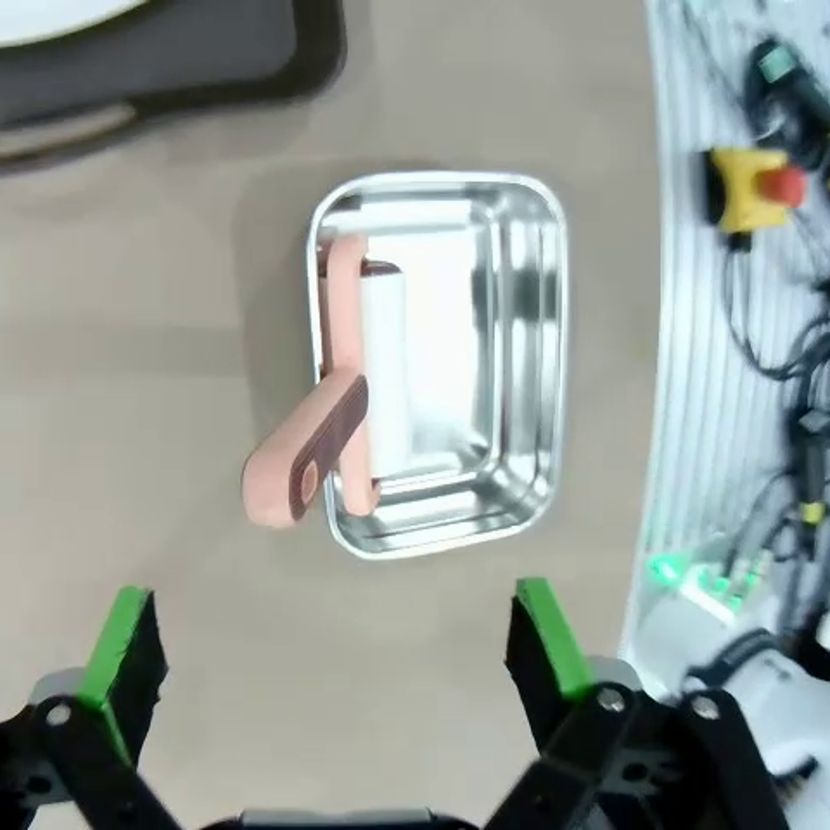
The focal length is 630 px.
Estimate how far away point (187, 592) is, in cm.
36.1
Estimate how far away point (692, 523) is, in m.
0.63
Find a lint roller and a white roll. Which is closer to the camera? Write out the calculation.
Lint roller: at (324, 436), depth ≈ 21.0 cm
White roll: at (383, 289), depth ≈ 28.4 cm
Comparison: 21.0 < 28.4
Answer: lint roller
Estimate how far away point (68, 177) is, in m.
0.28
